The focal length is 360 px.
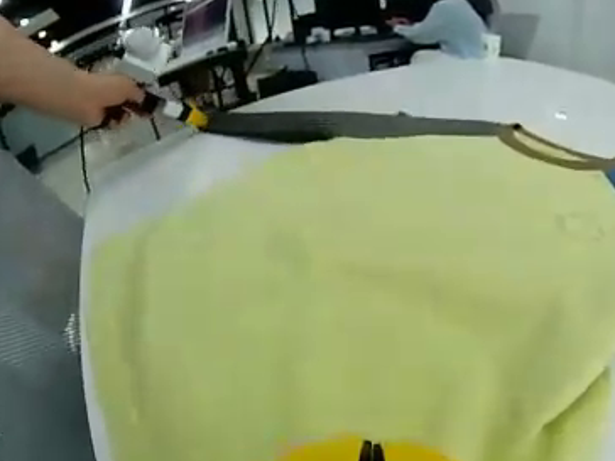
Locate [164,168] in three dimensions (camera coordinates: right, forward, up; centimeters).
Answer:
(-19.3, 45.2, 8.7)

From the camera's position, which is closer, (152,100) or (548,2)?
(152,100)

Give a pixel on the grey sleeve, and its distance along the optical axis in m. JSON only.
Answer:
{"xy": [345, 125], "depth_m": 0.418}

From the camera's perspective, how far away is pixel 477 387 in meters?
0.12

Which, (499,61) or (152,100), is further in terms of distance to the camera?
(499,61)

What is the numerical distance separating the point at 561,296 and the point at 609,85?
0.89m

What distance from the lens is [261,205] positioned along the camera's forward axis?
28.6 centimetres

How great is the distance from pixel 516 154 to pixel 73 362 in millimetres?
393

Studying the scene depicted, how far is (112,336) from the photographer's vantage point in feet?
0.64

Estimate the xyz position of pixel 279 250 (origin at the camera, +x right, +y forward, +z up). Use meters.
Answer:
(-0.018, 0.227, -0.013)

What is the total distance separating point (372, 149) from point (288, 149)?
9.7 centimetres

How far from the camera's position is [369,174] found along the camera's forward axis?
29.7 cm

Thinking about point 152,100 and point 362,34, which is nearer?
point 152,100

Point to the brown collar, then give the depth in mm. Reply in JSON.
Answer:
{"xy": [556, 149], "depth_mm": 287}

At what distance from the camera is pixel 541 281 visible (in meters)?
0.16

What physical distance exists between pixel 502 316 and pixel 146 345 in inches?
7.42

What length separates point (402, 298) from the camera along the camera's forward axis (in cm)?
17.0

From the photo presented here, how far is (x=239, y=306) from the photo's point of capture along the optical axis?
0.626 ft

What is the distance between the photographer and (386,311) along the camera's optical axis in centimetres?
16.5
